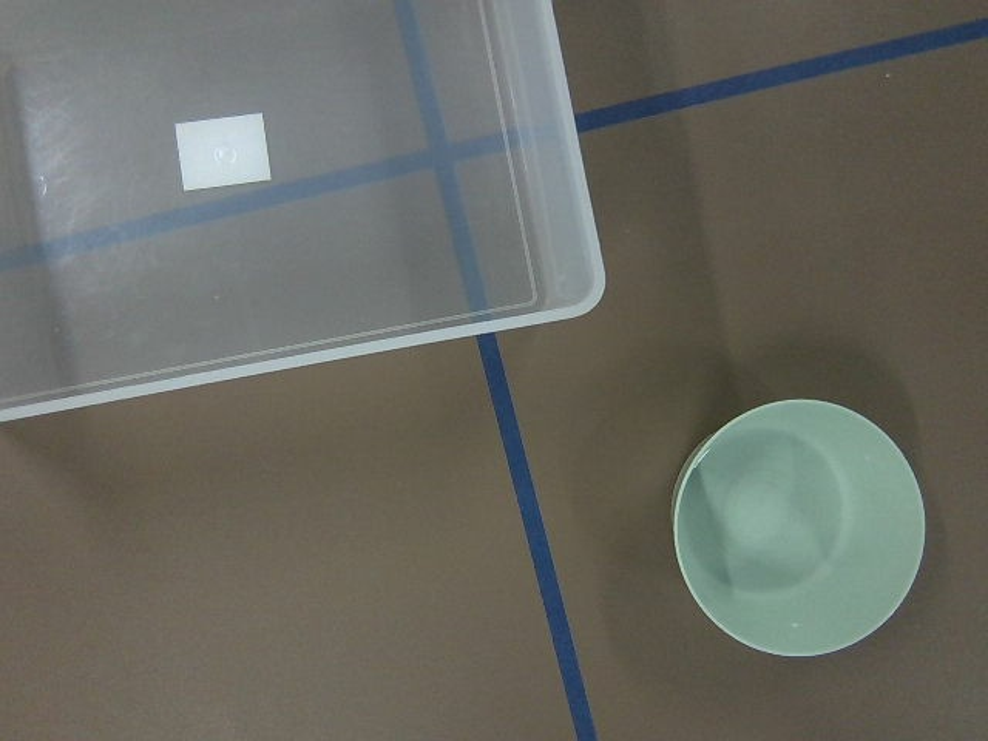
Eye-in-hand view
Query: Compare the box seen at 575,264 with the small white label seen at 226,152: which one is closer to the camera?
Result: It looks like the box is nearer.
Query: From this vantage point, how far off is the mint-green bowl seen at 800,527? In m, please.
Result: 0.380 metres or so.
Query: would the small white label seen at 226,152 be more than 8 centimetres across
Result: nope
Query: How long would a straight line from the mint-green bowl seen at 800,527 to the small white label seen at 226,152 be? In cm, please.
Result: Close to 35.8 centimetres.
